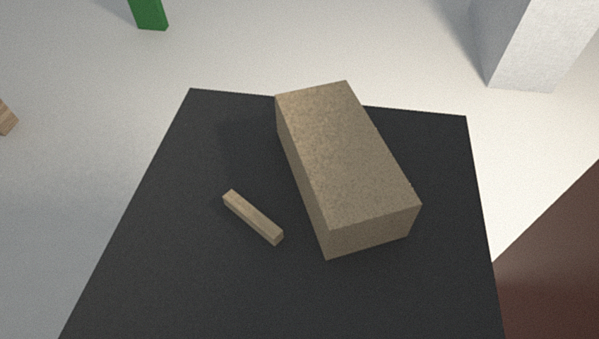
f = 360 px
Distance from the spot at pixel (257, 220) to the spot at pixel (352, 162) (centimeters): 15.6
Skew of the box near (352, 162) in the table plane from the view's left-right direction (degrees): 73
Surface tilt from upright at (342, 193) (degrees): 90
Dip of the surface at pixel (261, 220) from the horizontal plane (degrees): 0
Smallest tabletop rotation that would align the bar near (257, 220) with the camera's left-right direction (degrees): 41
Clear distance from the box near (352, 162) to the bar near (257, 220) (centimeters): 4.6
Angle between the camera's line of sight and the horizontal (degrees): 52
